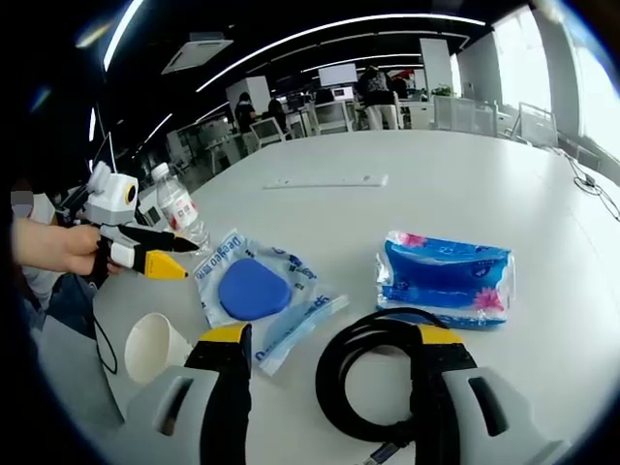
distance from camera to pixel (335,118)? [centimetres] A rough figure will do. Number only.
232

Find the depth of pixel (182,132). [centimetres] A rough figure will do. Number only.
373

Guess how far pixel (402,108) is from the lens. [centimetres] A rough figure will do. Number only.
232

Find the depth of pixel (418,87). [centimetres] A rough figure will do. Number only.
384

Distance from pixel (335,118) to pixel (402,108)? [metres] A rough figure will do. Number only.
0.99

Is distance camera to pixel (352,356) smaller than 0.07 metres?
No.

